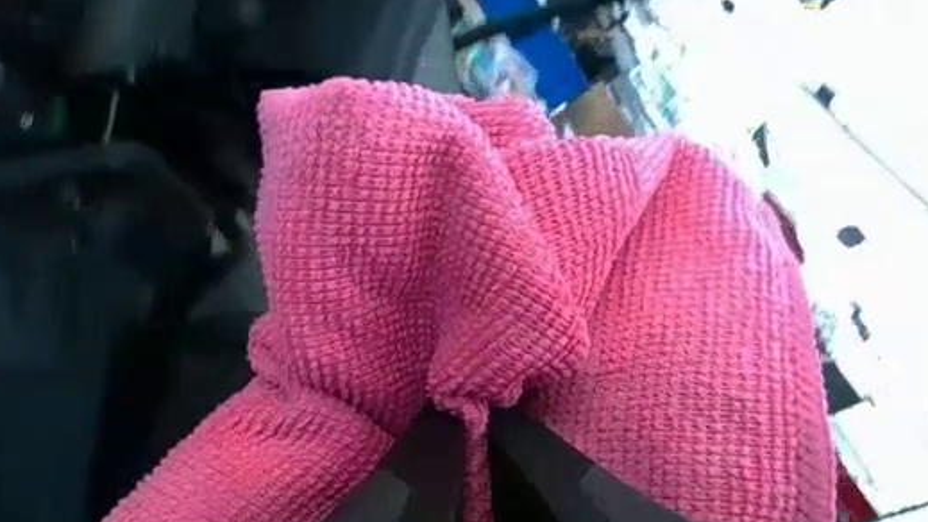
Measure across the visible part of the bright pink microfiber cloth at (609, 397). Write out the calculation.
Actual span: about 9.5 cm
Endpoints: (270, 306), (836, 459)
Apparent span = sqrt((836 - 270)^2 + (459 - 306)^2) = 586 px
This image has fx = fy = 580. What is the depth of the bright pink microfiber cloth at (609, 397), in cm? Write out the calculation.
Depth = focal length * actual span / apparent span = 580 * 9.5 / 586 = 9.4 cm
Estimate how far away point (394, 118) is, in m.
0.09
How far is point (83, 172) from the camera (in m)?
0.12
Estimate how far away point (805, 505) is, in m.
0.09
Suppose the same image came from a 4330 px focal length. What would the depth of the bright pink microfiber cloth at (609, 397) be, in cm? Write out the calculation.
Depth = focal length * actual span / apparent span = 4330 * 9.5 / 586 = 70.2 cm
